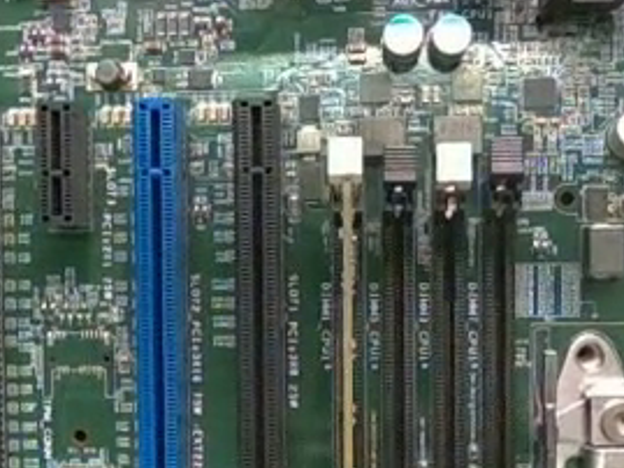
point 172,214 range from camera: 18.5 cm
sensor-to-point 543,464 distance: 18.5 cm
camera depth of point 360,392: 18.7 cm
